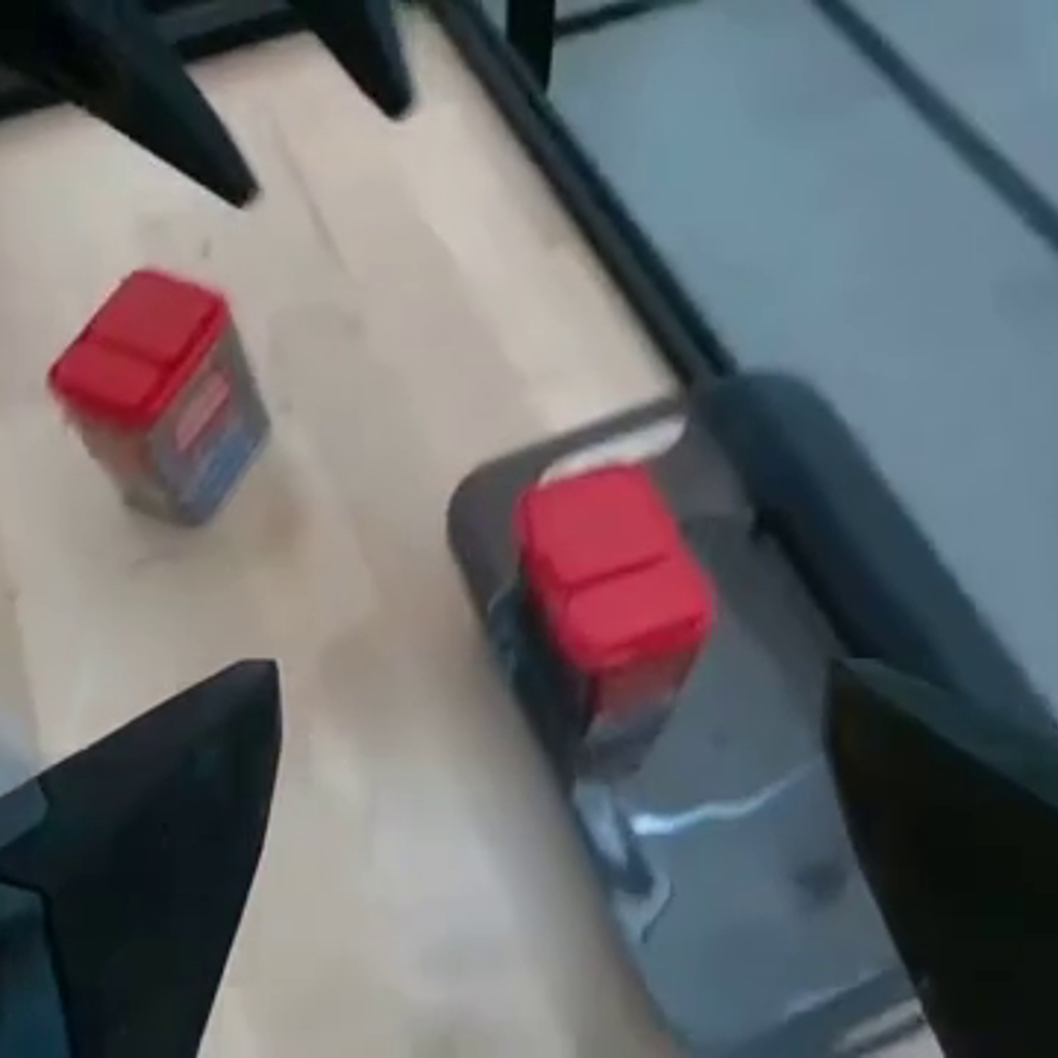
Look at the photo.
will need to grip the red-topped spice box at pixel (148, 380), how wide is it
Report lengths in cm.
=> 8.2
